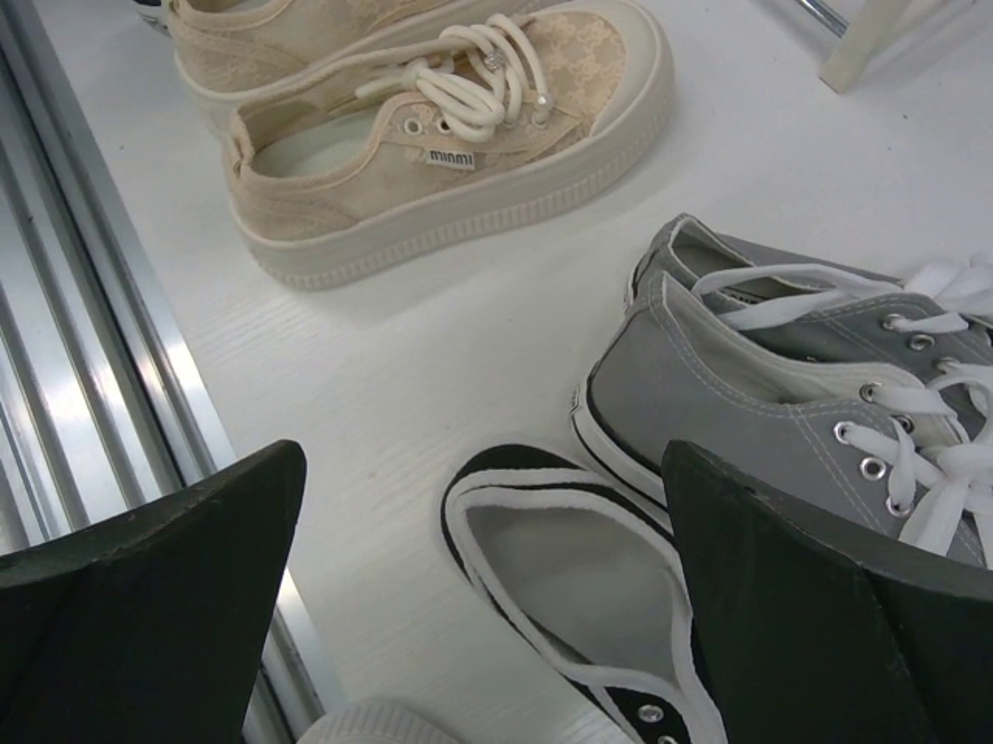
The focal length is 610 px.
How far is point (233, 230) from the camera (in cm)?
34.9
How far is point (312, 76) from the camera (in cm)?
27.9
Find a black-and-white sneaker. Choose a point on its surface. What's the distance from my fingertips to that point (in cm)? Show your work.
Where the fingertips would meet: pixel (481, 459), depth ~ 14.9 cm
Black-and-white sneaker: pixel (570, 558), depth ~ 28.7 cm
Ahead = object depth - fingertip depth = 28.7 - 14.9 = 13.8 cm
Right of the fingertips ~ 3.9 cm
Down from the fingertips ~ 6.6 cm
Straight-line distance = sqrt(ahead**2 + right**2 + down**2) = sqrt(13.8**2 + 3.9**2 + 6.6**2) = 15.8 cm
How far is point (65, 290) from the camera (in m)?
0.345
